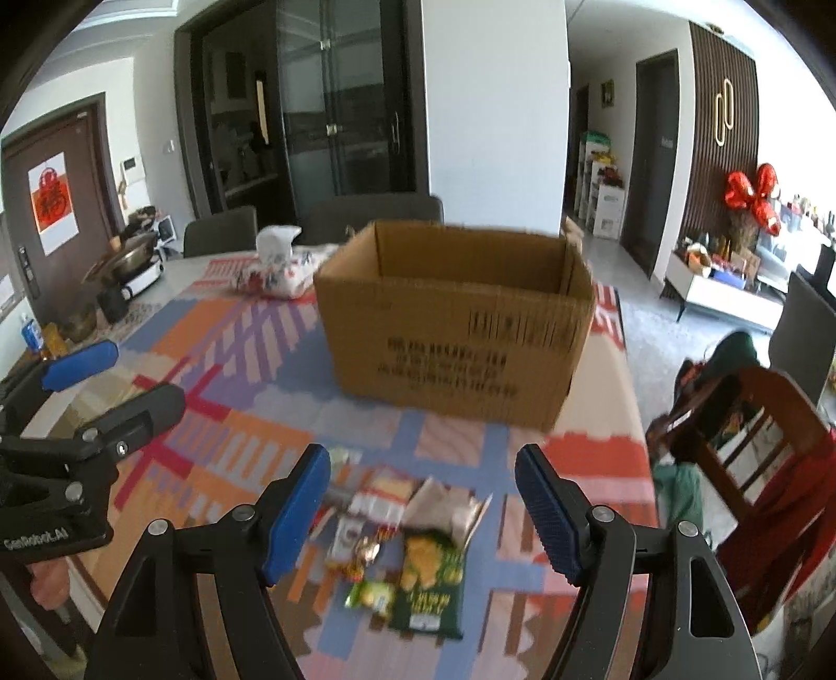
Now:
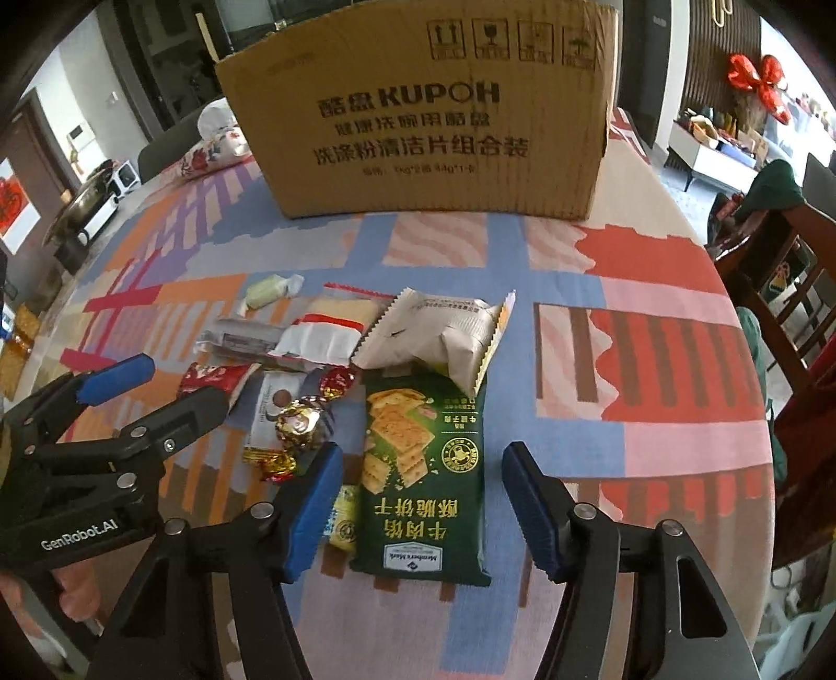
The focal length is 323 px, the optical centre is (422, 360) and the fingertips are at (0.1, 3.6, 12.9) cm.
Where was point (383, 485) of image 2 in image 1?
[412, 586]
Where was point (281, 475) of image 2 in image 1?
[355, 578]
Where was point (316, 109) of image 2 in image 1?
[385, 342]
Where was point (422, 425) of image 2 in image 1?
[434, 559]
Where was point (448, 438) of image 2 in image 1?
[447, 567]
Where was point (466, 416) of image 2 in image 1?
[457, 557]
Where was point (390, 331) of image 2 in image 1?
[419, 507]
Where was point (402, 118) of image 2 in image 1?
[441, 363]
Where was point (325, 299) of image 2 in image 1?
[381, 479]
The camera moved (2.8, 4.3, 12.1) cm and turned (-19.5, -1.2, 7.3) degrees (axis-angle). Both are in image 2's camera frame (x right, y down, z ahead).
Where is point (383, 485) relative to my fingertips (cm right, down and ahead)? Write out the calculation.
In image 1: (412, 586)
Lens distortion: too large to triangulate
Depth ≈ 11.3 cm
Right of the camera ≈ -1.5 cm
Down from the camera ≈ 4.6 cm
Offset = (right, down, depth) - fingertips = (-1.5, 4.6, 11.3) - (0.1, 3.6, 12.9) = (-1.6, 1.0, -1.6) cm
Between the fingers? yes
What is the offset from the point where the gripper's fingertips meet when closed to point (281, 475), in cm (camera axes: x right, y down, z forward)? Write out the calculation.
In image 1: (355, 578)
Lens distortion: noticeable, but triangulation still works here
Without the rotation = (355, 578) rotated by (19.5, 1.2, -7.3) degrees = (389, 448)
Parallax in x = 389 - 281 = 108 px
Pixels from centre = 389 - 422 = -33 px
Depth = (focal length × move right - pixels from centre × move ahead) / parallax = (323 × 2.8 - (-33) × 12.1) / 108 = (904.4 - (-399.3)) / 108 = 1303.7 / 108 = 12.1 cm
Right of the camera ≈ -5.9 cm
Down from the camera ≈ 4.8 cm
Offset = (right, down, depth) - fingertips = (-5.9, 4.8, 12.1) - (0.1, 3.6, 12.9) = (-6.0, 1.2, -0.8) cm
Between the fingers? no
